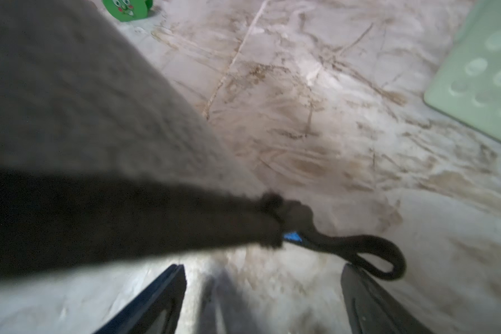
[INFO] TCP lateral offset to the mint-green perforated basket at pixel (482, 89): right 13.9 centimeters
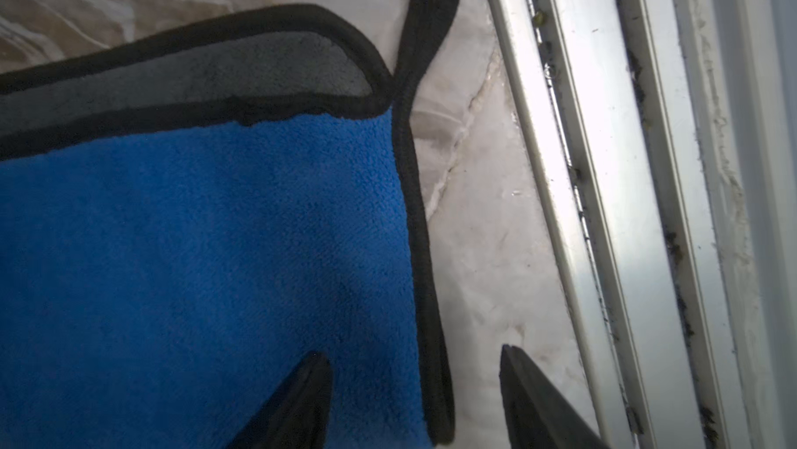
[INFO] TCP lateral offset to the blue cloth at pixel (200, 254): left 8.8 centimeters
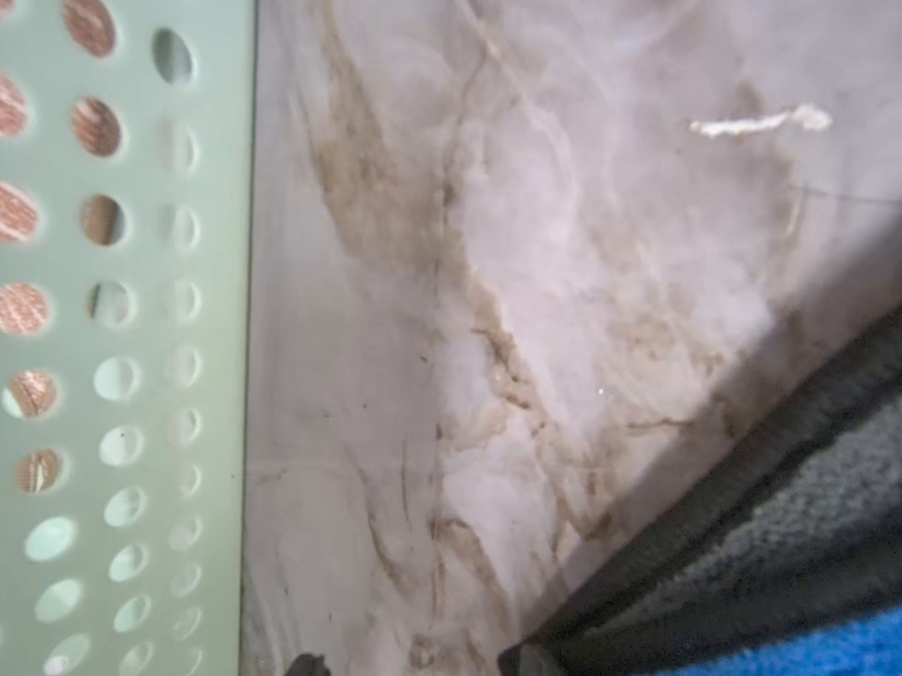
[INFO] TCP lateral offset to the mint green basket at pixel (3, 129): left 6.3 centimeters
